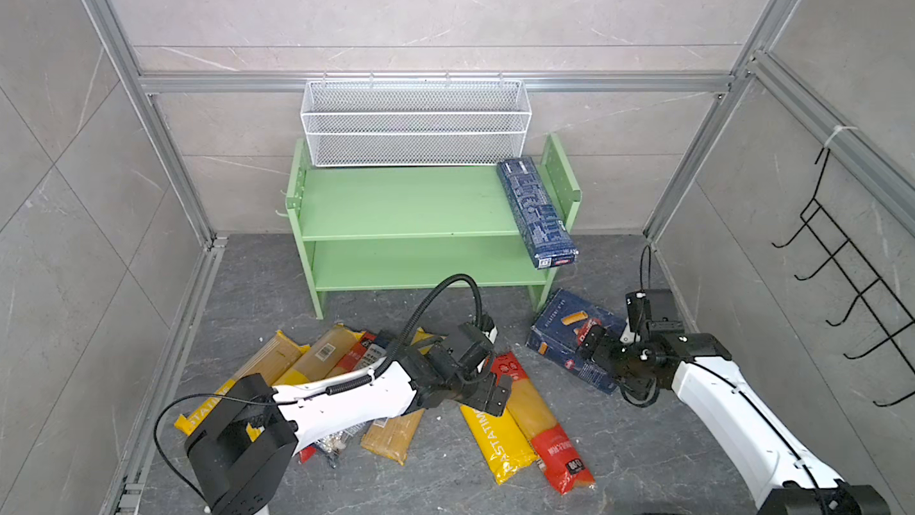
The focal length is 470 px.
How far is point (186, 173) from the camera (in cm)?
110.4
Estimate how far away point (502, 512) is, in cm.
80.8
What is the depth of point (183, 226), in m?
1.196
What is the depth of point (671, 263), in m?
1.210
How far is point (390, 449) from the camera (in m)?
0.853
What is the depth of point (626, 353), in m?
0.725
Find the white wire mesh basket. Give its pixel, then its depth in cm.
(410, 128), 101.9 cm
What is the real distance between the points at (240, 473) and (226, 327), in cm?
66.1
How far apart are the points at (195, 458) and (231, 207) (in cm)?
81.9
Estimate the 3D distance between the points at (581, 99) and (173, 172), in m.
0.918
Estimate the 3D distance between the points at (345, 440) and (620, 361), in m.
0.498
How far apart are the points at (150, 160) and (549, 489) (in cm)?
106.1
